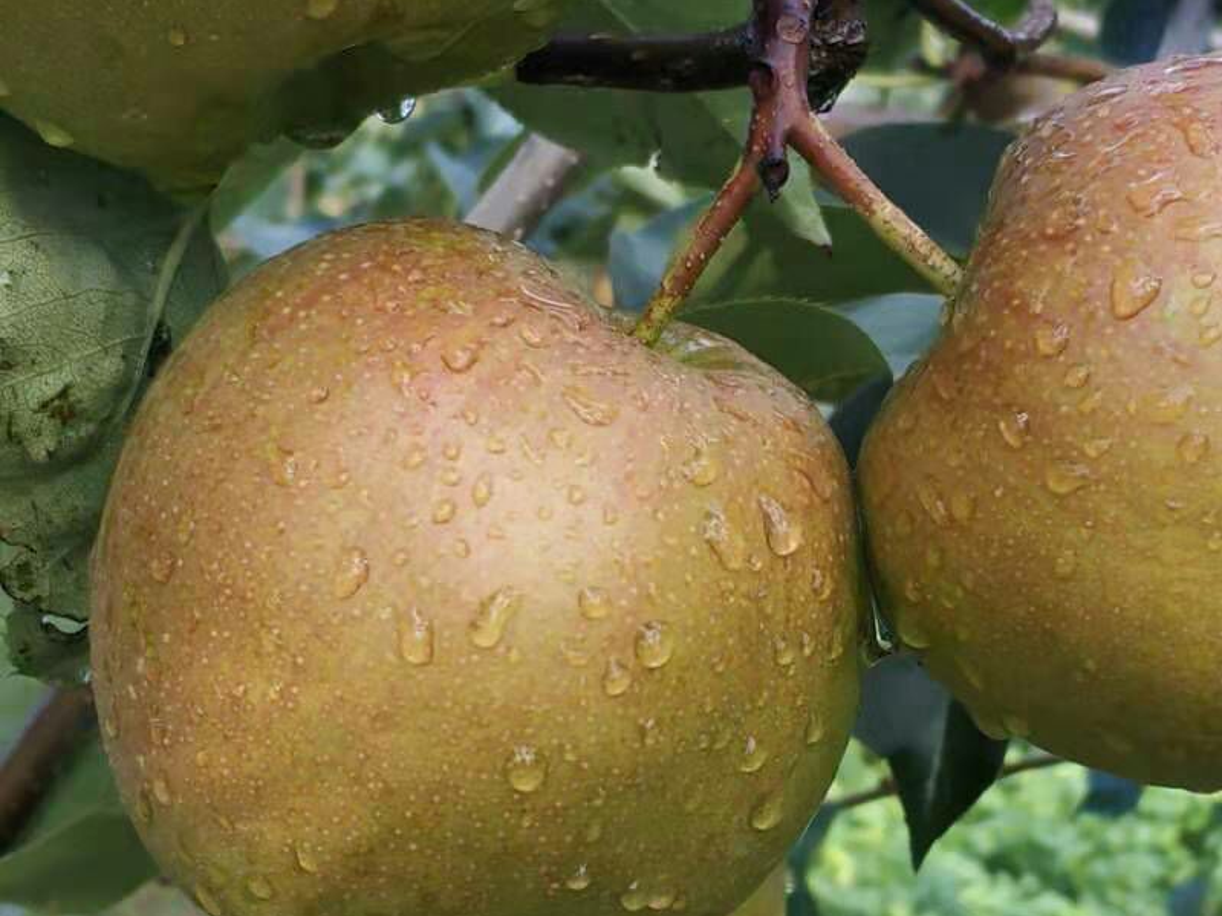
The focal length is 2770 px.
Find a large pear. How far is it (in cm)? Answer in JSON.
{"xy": [468, 621], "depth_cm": 29.3}
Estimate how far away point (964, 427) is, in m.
0.320
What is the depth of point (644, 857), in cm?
30.9
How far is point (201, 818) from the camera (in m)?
0.304
